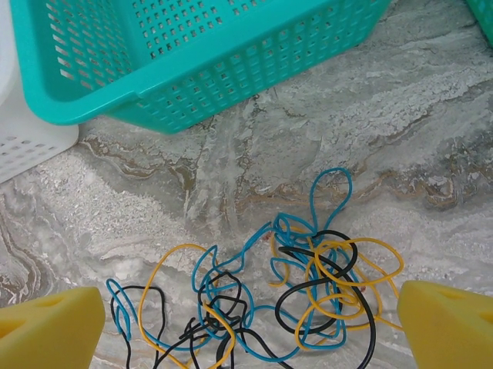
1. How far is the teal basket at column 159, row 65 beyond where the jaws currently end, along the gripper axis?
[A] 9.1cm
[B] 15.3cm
A
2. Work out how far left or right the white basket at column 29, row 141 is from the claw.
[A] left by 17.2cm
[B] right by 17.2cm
A
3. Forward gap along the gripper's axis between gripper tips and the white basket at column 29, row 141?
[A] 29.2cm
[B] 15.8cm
B
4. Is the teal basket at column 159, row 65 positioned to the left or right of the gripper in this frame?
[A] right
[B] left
B
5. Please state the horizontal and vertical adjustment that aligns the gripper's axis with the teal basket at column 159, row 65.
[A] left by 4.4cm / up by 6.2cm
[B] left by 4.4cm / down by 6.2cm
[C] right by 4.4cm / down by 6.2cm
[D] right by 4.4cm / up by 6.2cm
A
